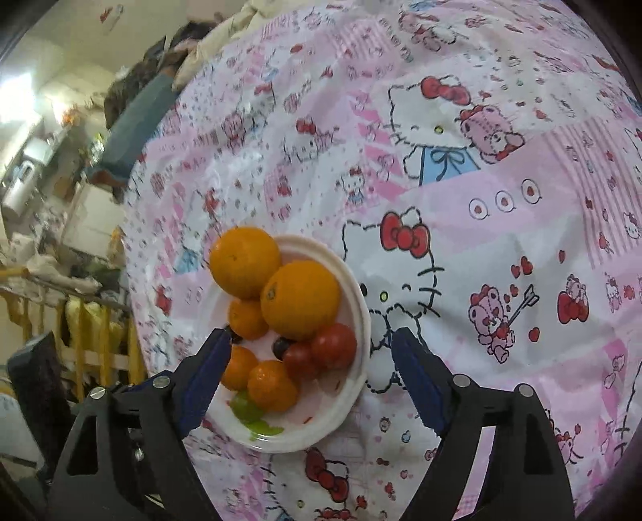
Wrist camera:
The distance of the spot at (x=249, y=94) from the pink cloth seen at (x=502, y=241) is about 0.405 meters.
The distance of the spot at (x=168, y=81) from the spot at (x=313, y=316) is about 0.833 meters.
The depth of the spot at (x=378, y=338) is 0.166 meters.
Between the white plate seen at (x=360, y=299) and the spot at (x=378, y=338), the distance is 0.031 meters.
